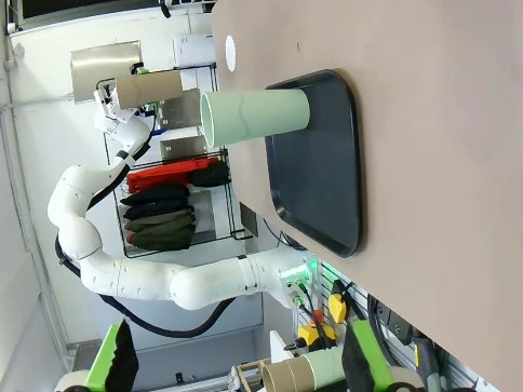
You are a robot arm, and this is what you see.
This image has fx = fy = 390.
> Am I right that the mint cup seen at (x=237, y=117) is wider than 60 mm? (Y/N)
Y.
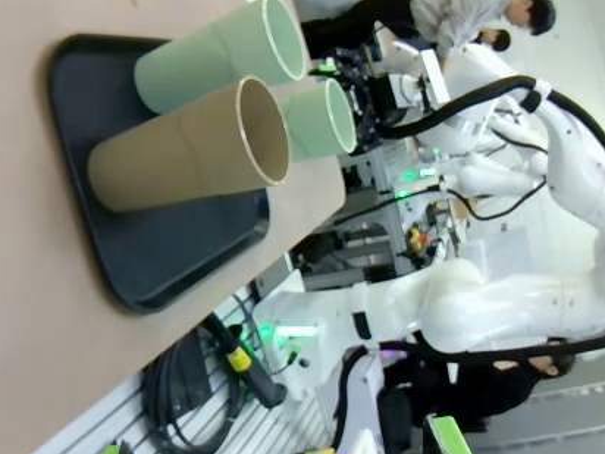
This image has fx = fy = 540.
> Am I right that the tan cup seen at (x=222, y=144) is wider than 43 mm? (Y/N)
Y.
